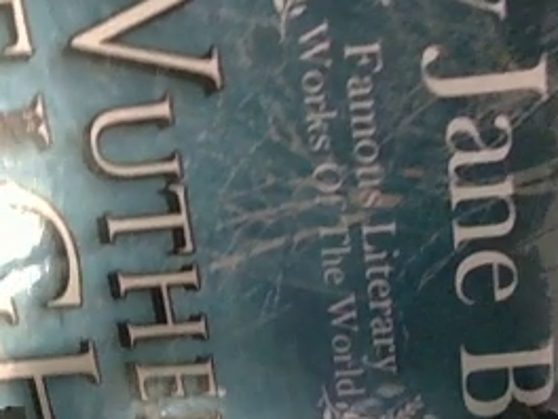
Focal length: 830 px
camera range to the spot at (235, 166) (cm) = 9
the spot at (254, 147) distance from viewpoint (cm) = 9
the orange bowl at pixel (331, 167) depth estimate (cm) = not in this picture
